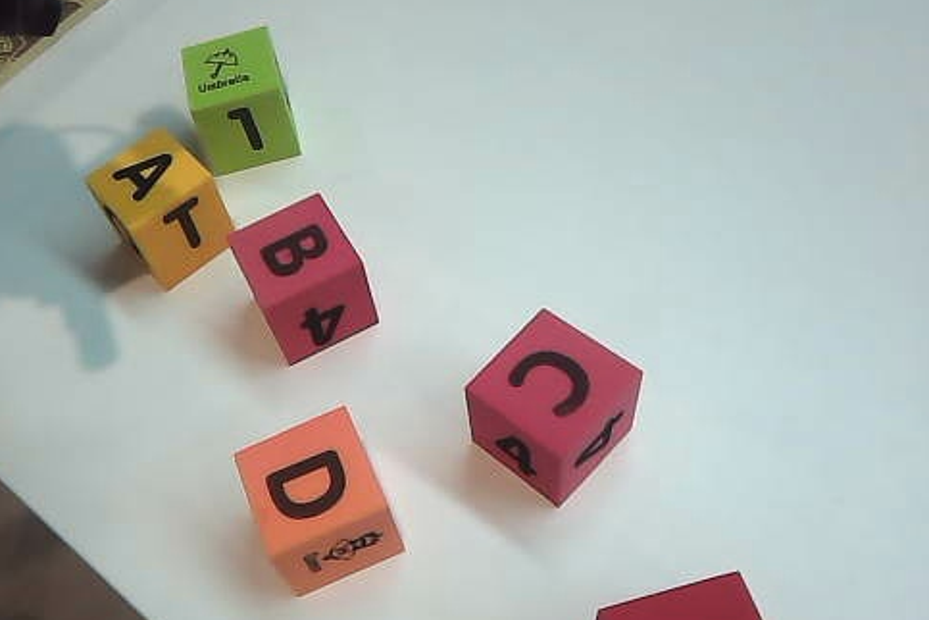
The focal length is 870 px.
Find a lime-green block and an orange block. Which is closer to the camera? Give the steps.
Lime-green block: at (233, 81), depth ≈ 47.3 cm
Orange block: at (316, 495), depth ≈ 34.5 cm
Comparison: 34.5 < 47.3
Closer: orange block
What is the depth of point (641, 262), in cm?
43.3
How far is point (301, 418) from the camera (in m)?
0.42
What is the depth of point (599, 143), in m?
0.47
